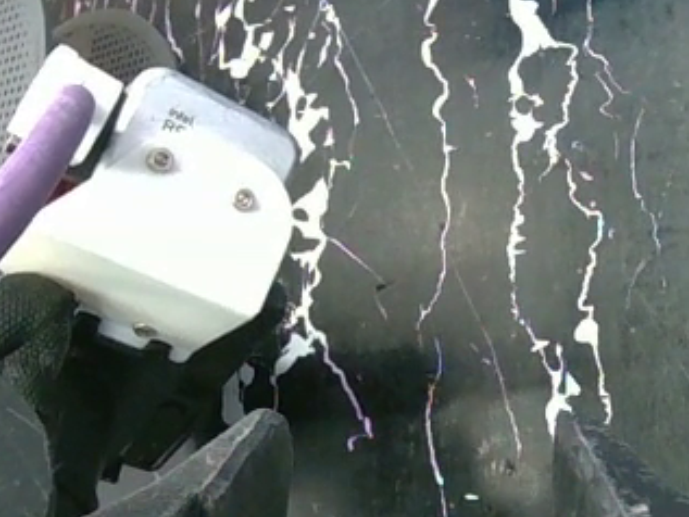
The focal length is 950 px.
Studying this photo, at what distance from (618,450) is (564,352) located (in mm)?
139

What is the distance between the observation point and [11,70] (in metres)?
0.37

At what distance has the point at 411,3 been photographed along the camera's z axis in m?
0.33

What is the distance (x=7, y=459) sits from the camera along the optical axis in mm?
161

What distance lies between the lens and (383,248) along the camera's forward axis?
0.31 meters

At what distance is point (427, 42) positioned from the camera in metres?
0.32

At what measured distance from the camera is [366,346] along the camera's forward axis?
30.5 cm

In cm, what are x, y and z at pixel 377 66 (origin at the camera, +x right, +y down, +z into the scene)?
(1.2, -6.7, 33.7)

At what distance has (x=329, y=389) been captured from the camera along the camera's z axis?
31.1cm

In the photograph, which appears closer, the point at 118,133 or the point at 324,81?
the point at 118,133

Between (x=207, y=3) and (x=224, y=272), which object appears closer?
(x=224, y=272)

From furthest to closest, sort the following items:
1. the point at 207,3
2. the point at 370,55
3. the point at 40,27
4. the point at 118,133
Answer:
the point at 207,3
the point at 40,27
the point at 370,55
the point at 118,133

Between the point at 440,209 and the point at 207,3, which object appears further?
the point at 207,3

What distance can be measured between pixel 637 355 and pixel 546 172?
0.06 meters

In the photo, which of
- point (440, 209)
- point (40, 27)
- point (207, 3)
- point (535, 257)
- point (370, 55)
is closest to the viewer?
point (535, 257)

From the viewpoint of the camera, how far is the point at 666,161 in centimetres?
24.9

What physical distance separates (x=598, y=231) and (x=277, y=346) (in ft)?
0.42

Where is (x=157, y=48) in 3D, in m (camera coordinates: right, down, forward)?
(-0.079, -0.090, 0.428)

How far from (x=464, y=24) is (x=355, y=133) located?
0.174 feet

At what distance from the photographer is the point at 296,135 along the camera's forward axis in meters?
0.36

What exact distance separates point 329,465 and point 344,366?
3.3 centimetres

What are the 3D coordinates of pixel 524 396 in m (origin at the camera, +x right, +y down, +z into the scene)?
(0.051, 0.039, 0.259)

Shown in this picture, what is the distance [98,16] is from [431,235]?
248 mm
